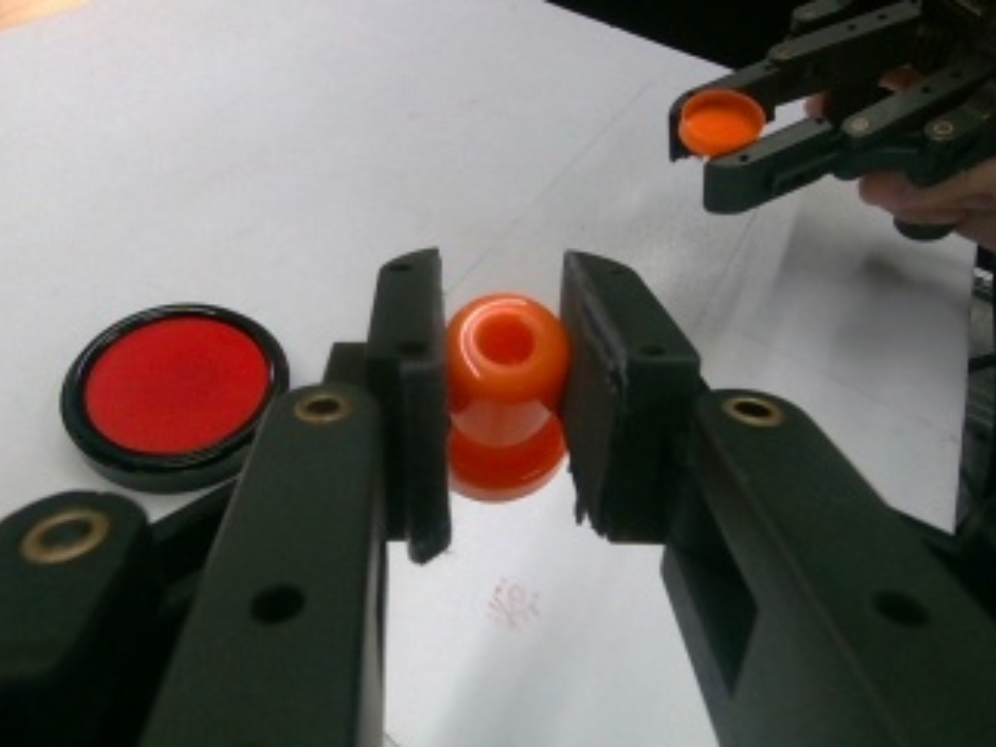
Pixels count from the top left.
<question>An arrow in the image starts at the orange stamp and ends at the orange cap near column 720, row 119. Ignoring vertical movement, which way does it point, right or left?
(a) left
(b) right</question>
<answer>b</answer>
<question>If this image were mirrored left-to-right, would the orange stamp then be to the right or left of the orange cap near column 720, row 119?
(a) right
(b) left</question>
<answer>a</answer>
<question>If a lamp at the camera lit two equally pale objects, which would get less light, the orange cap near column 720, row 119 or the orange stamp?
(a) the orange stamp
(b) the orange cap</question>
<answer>b</answer>
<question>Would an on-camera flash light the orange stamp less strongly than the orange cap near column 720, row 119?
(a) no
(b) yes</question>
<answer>a</answer>
